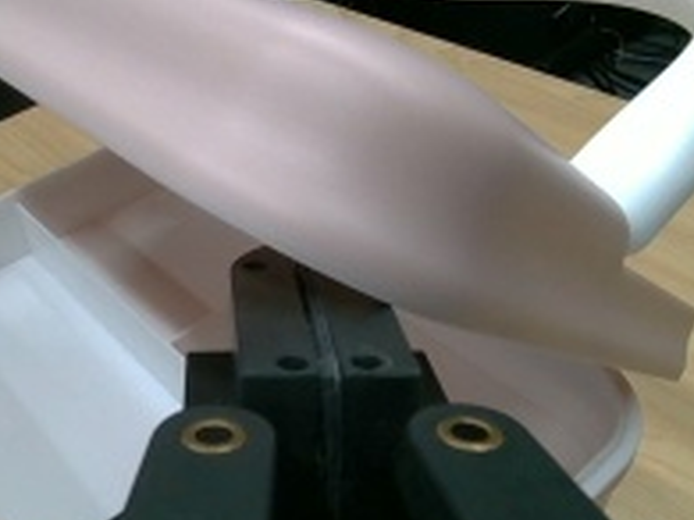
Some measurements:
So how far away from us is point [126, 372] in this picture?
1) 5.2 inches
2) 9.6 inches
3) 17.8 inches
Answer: 2) 9.6 inches
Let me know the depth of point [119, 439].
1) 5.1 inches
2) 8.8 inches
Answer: 2) 8.8 inches
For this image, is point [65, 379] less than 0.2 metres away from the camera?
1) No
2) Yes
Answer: 1) No
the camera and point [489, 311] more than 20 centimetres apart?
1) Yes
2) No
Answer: 2) No
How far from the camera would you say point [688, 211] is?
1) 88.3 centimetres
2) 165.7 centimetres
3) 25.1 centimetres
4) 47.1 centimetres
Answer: 4) 47.1 centimetres
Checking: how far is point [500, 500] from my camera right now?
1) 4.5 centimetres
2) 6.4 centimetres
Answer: 2) 6.4 centimetres
